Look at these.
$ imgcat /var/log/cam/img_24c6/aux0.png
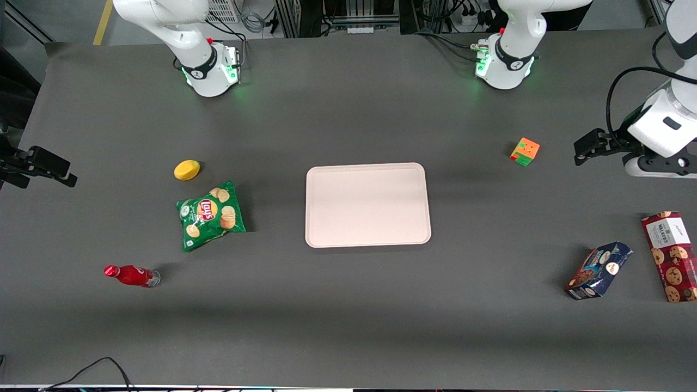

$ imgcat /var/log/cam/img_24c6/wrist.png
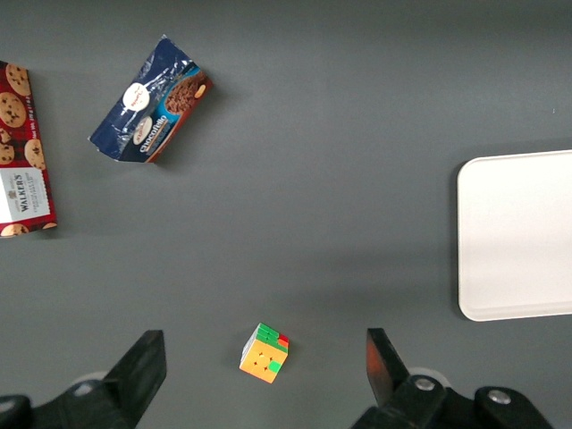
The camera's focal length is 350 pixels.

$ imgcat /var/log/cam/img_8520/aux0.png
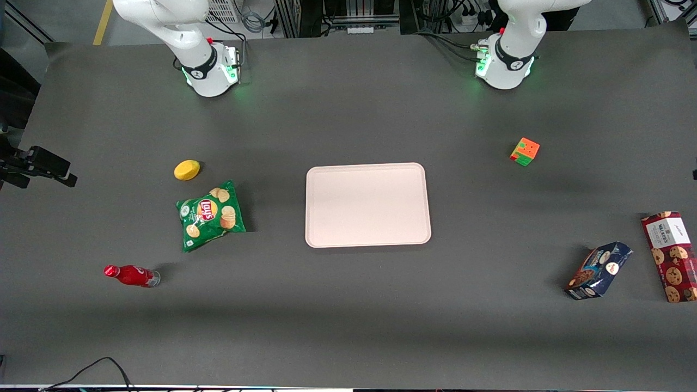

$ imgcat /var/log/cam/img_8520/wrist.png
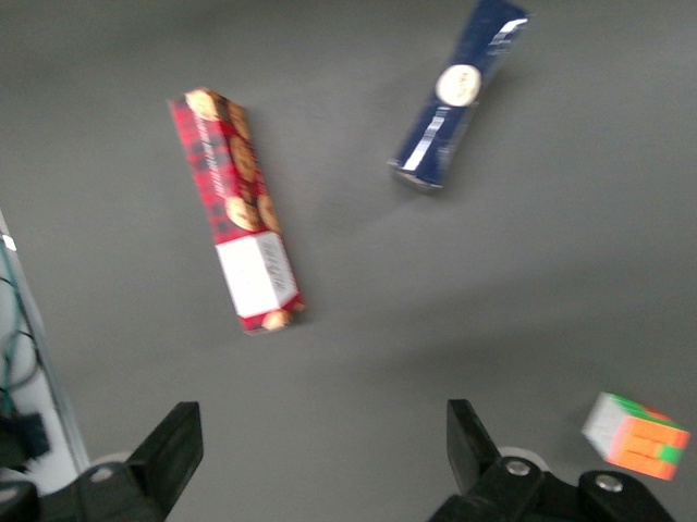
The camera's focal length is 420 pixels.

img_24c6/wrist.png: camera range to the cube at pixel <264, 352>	52.3 centimetres
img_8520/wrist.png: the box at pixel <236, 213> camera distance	41.1 centimetres
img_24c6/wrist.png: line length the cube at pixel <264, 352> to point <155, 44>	48.9 centimetres
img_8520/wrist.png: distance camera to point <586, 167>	45.3 centimetres
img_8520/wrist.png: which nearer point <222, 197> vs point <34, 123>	point <222, 197>
